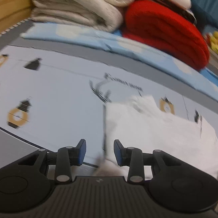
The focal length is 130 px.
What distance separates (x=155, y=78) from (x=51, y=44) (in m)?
0.44

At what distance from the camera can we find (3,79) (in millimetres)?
276

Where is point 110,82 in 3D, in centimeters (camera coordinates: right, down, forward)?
(0.6, -7.9, 36.8)

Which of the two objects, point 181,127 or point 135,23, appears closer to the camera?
point 181,127

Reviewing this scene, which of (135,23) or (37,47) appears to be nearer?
(37,47)

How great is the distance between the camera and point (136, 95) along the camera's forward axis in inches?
14.33

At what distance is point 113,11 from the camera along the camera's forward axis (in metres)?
0.47

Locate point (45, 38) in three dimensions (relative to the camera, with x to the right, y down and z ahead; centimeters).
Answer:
(-27.1, -31.1, 42.8)

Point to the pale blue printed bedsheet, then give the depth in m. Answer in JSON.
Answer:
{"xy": [53, 94], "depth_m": 0.296}

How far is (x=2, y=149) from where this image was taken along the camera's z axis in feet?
0.61

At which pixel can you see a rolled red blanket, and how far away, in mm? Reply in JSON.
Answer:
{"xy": [167, 33], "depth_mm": 503}

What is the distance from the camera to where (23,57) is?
34.5cm

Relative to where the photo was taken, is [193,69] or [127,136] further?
[193,69]

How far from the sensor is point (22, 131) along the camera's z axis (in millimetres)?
222

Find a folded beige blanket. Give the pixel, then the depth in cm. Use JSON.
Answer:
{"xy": [78, 13], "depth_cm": 49.6}

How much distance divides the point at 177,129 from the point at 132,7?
0.60m

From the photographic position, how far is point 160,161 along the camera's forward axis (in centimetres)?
7.8

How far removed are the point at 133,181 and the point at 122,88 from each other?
32.3 cm

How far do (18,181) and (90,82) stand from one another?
0.33 m

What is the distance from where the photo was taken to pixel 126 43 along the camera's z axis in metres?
0.51

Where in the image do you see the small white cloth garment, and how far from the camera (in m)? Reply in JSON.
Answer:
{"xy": [154, 132], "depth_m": 0.309}
